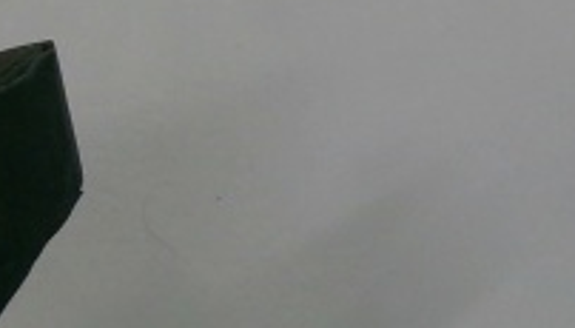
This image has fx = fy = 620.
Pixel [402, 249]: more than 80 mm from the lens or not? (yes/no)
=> yes
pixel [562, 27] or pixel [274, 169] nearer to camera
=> pixel [274, 169]
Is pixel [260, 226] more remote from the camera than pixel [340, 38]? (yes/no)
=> no
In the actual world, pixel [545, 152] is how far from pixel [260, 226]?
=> 104 mm
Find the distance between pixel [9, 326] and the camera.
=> 175 mm
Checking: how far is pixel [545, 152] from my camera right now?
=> 213 mm
